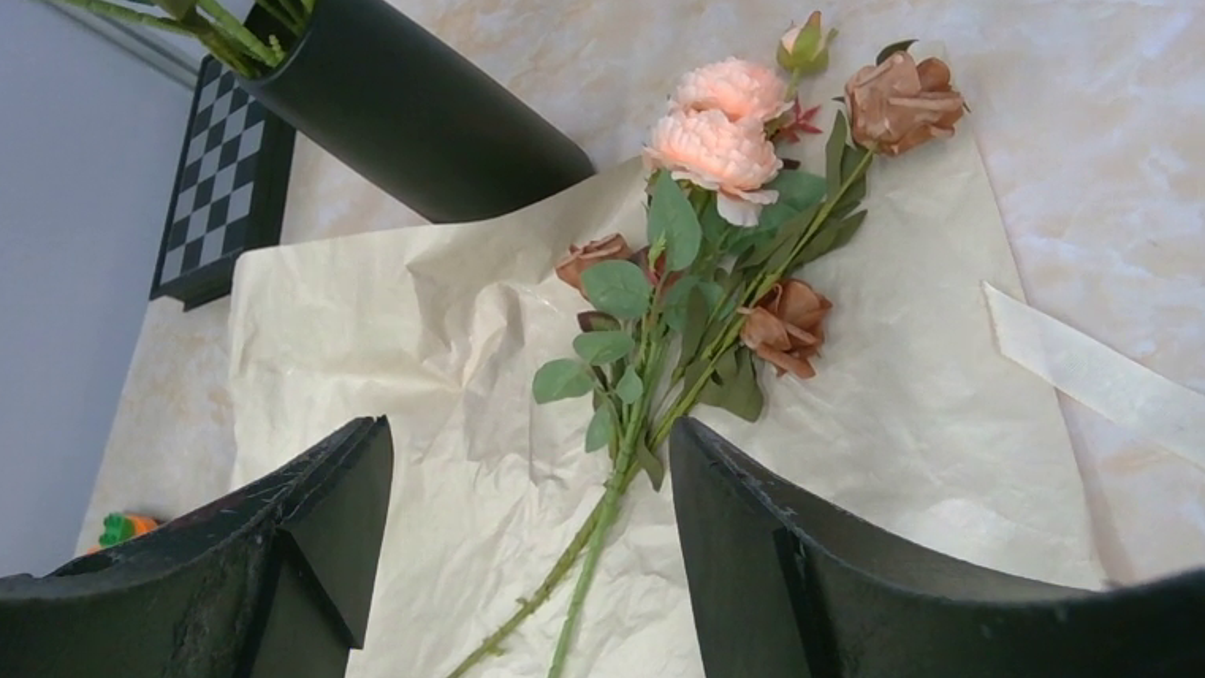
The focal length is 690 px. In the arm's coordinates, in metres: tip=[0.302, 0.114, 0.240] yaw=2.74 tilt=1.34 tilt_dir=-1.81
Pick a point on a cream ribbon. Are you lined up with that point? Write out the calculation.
Cream ribbon: pixel (1166, 412)
Going straight down, the gripper lands at: (804, 540)
Error right in the picture ≈ 0.142 m
Error up in the picture ≈ 0.036 m
Picture right, in the arm's axes = (cos(yaw), sin(yaw)) = (cos(2.74), sin(2.74)) = (-0.920, 0.391)
Picture up, in the arm's axes = (-sin(yaw), cos(yaw)) = (-0.391, -0.920)
Move = error right × picture right + error up × picture up = 0.142 × (-0.920, 0.391) + 0.036 × (-0.391, -0.920) = (-0.145, 0.022) m
Goal = tip + move = (0.302, 0.114) + (-0.145, 0.022) = (0.157, 0.136) m
Distance to move = √((-0.145)² + 0.022²) = 0.147 m
Lined up (within 0.02 m)? 0.147 ≥ 0.02, so no
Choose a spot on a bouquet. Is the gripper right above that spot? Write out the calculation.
Bouquet: pixel (703, 317)
Going straight down, the gripper lands at: (804, 540)
Error right in the picture ≈ -0.031 m
Error up in the picture ≈ 0.116 m
Picture right, in the arm's axes = (cos(yaw), sin(yaw)) = (cos(2.74), sin(2.74)) = (-0.920, 0.391)
Picture up, in the arm's axes = (-sin(yaw), cos(yaw)) = (-0.391, -0.920)
Move = error right × picture right + error up × picture up = -0.031 × (-0.920, 0.391) + 0.116 × (-0.391, -0.920) = (-0.017, -0.119) m
Goal = tip + move = (0.302, 0.114) + (-0.017, -0.119) = (0.285, -0.005) m
Distance to move = √((-0.017)² + (-0.119)²) = 0.120 m
Lined up (within 0.02 m)? 0.120 ≥ 0.02, so no
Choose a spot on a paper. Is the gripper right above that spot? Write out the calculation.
Paper: pixel (406, 322)
Going straight down, the gripper lands at: (804, 540)
Error right in the picture ≈ -0.215 m
Error up in the picture ≈ 0.146 m
Picture right, in the arm's axes = (cos(yaw), sin(yaw)) = (cos(2.74), sin(2.74)) = (-0.920, 0.391)
Picture up, in the arm's axes = (-sin(yaw), cos(yaw)) = (-0.391, -0.920)
Move = error right × picture right + error up × picture up = -0.215 × (-0.920, 0.391) + 0.146 × (-0.391, -0.920) = (0.141, -0.218) m
Goal = tip + move = (0.302, 0.114) + (0.141, -0.218) = (0.443, -0.104) m
Distance to move = √(0.141² + (-0.218)²) = 0.260 m
Lined up (within 0.02 m)? 0.260 ≥ 0.02, so no
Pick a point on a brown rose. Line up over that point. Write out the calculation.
Brown rose: pixel (904, 100)
Going straight down, the gripper lands at: (804, 540)
Error right in the picture ≈ 0.087 m
Error up in the picture ≈ 0.169 m
Picture right, in the arm's axes = (cos(yaw), sin(yaw)) = (cos(2.74), sin(2.74)) = (-0.920, 0.391)
Picture up, in the arm's axes = (-sin(yaw), cos(yaw)) = (-0.391, -0.920)
Move = error right × picture right + error up × picture up = 0.087 × (-0.920, 0.391) + 0.169 × (-0.391, -0.920) = (-0.146, -0.121) m
Goal = tip + move = (0.302, 0.114) + (-0.146, -0.121) = (0.156, -0.007) m
Distance to move = √((-0.146)² + (-0.121)²) = 0.190 m
Lined up to begin with (within 0.02 m)? 0.190 ≥ 0.02, so no
